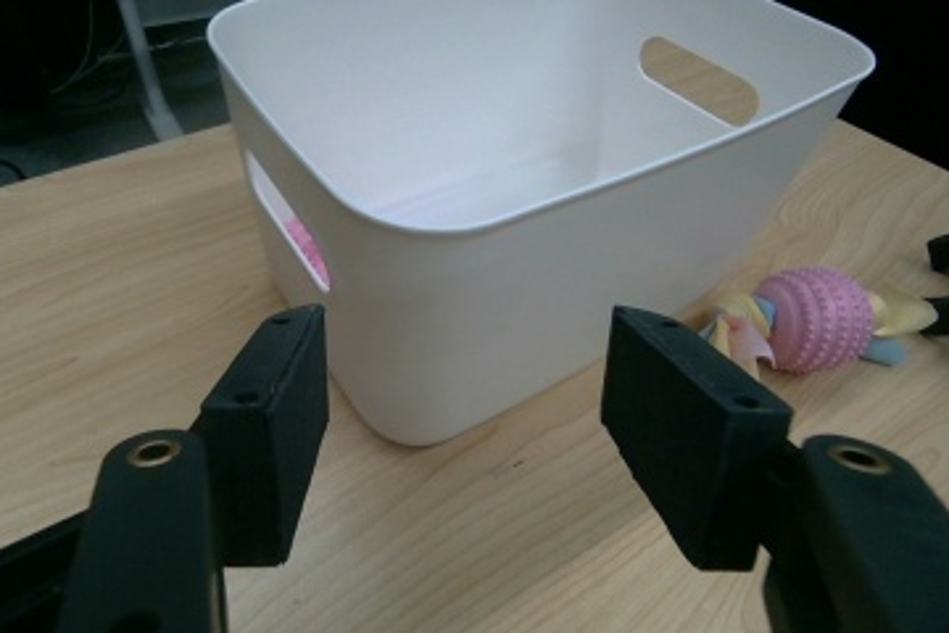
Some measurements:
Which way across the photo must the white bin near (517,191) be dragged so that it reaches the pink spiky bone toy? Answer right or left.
right
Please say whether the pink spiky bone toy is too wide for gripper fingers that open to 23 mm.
yes
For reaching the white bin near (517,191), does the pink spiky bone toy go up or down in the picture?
up
